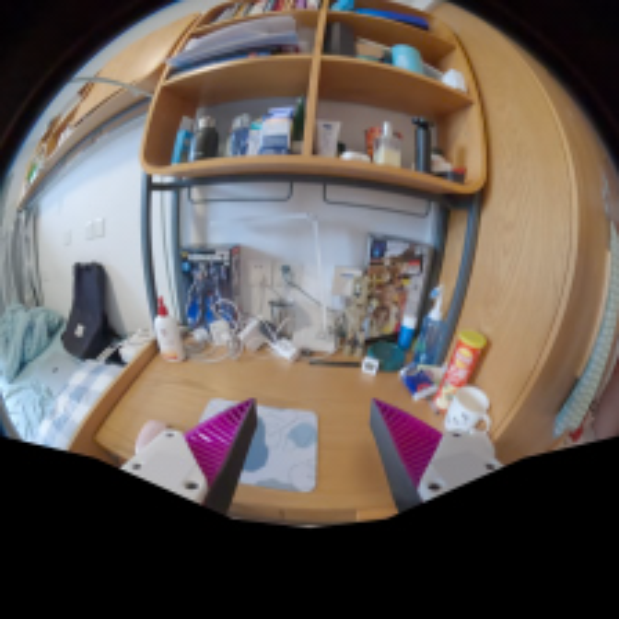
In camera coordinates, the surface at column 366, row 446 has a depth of 0.448 m.
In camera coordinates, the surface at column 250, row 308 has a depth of 0.865 m.
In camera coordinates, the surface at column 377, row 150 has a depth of 0.424 m.
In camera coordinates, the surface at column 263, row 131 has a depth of 0.421 m.
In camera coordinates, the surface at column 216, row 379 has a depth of 0.609 m.
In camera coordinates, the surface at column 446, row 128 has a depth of 0.493 m.
